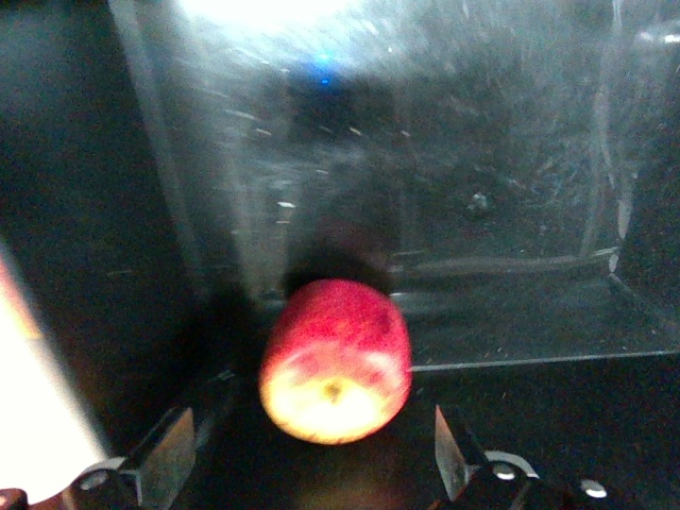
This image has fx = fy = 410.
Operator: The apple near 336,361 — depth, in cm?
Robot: 17.7 cm
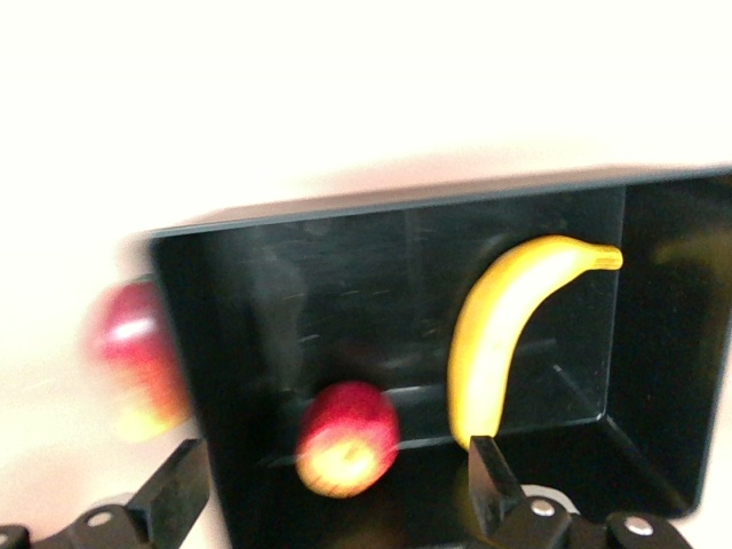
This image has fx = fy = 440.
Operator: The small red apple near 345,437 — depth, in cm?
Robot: 30.9 cm
